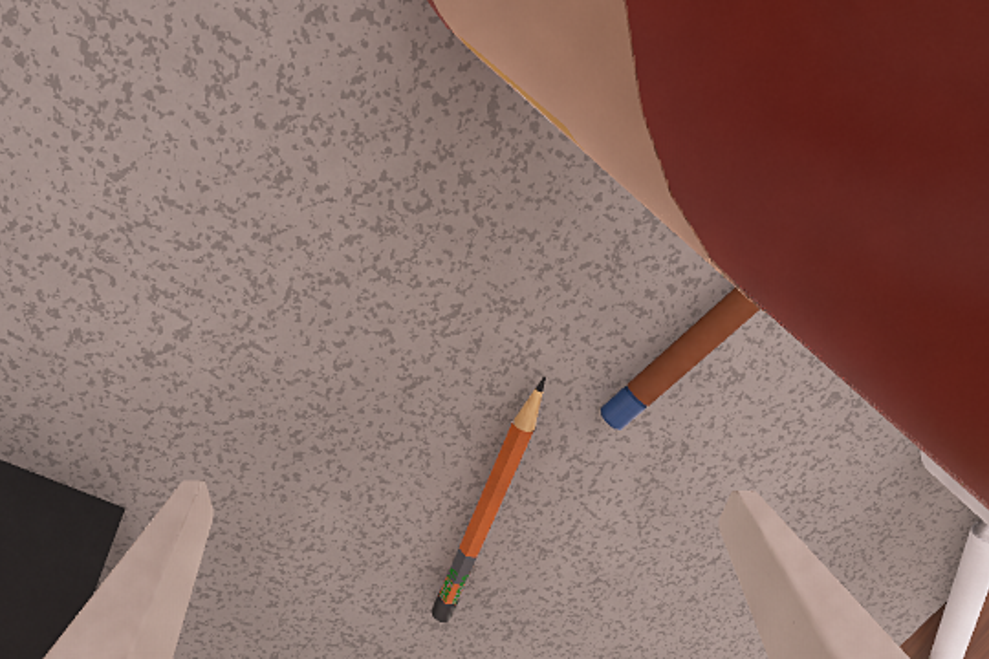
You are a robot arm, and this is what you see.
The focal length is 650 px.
Does the pen seen at (967, 592) lie left or right of the jaws?
[1] right
[2] left
1
gripper axis vs the spot at (517, 370): inside 5 cm?
[1] Yes
[2] No
1
Side offset from my fingertips to the pencil seen at (488, 506)?
1.1 cm right
How far is the spot at (956, 570) displaced sideways from the gripper fingers?
[1] 20.3 cm right
[2] 20.3 cm left
1
